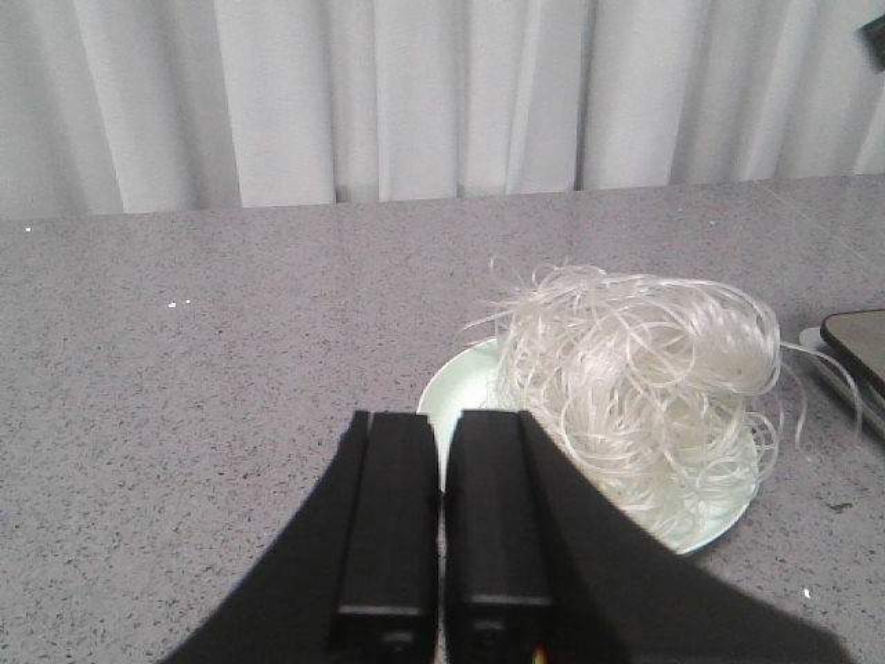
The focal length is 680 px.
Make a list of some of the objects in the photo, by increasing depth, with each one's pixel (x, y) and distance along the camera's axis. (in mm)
translucent plastic string bundle: [654, 388]; 332 mm
light green plate: [466, 381]; 430 mm

